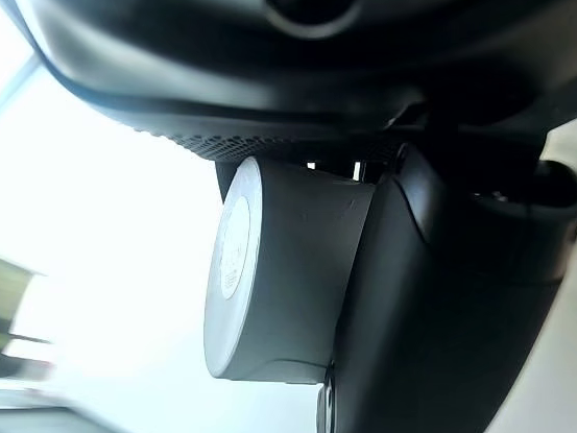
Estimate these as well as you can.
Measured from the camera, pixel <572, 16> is 4 cm away.
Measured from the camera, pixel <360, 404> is 8 cm away.
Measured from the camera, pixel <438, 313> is 7 cm away.
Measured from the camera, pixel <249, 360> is 9 cm away.
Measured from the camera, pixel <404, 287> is 7 cm away.
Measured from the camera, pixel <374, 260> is 8 cm away.
